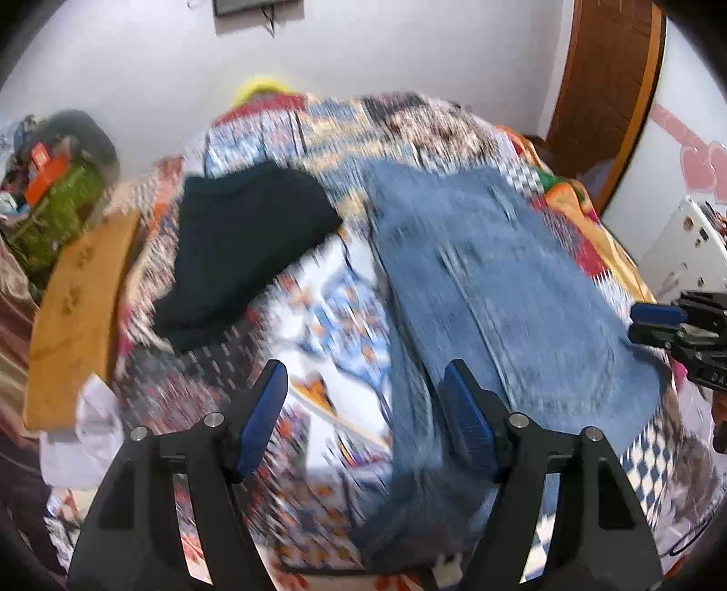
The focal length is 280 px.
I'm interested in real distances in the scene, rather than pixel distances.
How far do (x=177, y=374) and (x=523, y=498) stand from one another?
1.084 ft

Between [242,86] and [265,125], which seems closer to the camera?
[265,125]

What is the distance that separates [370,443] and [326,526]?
5.7 centimetres

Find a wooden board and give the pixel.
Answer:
(77, 300)

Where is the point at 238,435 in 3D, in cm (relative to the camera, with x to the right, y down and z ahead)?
(-3.6, 4.0, 6.6)

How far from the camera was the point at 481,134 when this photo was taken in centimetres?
46.7

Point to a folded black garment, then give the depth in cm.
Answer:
(245, 237), 31.1 cm

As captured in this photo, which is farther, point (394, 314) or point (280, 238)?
point (280, 238)

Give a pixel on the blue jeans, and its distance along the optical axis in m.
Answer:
(490, 291), 0.157 m

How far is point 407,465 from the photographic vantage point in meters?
0.13

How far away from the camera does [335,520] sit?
4.46 inches

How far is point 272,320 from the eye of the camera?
0.810 feet

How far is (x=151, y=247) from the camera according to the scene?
1.252 ft

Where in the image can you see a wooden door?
[604,91]

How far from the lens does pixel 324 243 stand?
0.910 feet

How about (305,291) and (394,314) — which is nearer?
(394,314)

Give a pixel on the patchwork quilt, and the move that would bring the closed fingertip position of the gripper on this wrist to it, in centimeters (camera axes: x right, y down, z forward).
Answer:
(326, 318), offset (-2.9, -1.5, 8.3)

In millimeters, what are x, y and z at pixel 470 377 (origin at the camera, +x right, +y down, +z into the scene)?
(41, 33, 100)

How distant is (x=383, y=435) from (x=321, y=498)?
52 mm

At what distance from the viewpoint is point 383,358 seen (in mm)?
180

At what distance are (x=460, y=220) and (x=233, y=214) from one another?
30.7 cm

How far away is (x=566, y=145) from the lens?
5.022 feet
